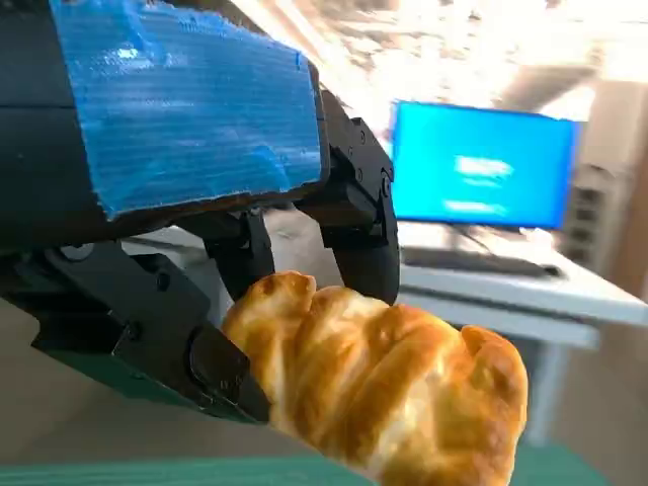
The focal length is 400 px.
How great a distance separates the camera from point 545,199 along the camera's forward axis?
1070 millimetres

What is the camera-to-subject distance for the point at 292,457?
39.5cm

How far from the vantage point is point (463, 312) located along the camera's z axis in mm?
1010

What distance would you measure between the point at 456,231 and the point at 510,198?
183 mm

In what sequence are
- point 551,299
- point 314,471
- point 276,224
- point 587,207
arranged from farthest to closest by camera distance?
point 587,207
point 276,224
point 551,299
point 314,471

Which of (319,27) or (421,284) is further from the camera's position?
(319,27)

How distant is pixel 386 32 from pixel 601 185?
233.8 centimetres

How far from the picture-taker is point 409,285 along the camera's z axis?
40.11 inches

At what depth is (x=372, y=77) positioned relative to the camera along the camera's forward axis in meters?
3.70

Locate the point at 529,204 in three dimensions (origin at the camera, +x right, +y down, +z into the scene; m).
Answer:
(0.561, -0.113, 1.075)

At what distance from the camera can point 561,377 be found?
1.15 metres

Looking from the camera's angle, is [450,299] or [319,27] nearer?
[450,299]

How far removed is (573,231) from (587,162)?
619 mm

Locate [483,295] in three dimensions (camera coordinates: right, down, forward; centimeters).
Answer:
(39.8, 12.3, 98.2)

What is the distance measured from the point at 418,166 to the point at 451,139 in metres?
0.11

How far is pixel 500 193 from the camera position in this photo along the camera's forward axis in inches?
42.24

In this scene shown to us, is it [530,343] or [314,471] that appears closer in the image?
[314,471]

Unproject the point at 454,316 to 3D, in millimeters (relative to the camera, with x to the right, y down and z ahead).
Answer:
(337, 182, 1017)

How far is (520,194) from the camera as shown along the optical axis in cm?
107.1

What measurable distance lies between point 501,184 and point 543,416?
69.3 centimetres

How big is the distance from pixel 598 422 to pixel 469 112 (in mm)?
1366

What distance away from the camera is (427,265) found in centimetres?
102.8

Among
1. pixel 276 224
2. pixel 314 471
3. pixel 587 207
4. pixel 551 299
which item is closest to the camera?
pixel 314 471
